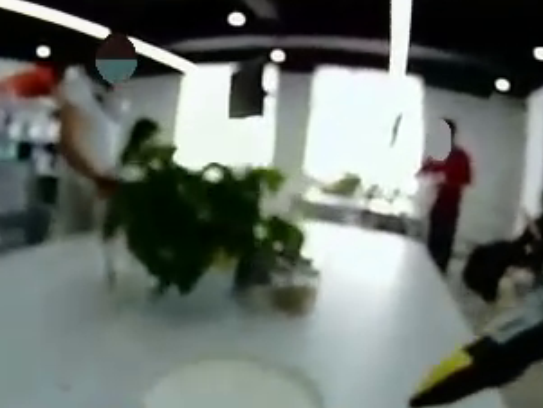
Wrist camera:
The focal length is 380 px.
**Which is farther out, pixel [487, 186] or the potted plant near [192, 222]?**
The farther one is pixel [487, 186].

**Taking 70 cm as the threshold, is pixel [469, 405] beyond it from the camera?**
no

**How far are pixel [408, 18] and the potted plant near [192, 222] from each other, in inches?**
My estimate is 130.9 in.

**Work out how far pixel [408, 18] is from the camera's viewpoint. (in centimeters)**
Looks like 308.4 cm.

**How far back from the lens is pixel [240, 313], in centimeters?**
Looks like 71.0 cm.

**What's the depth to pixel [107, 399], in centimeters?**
I'd estimate 38.6 cm.

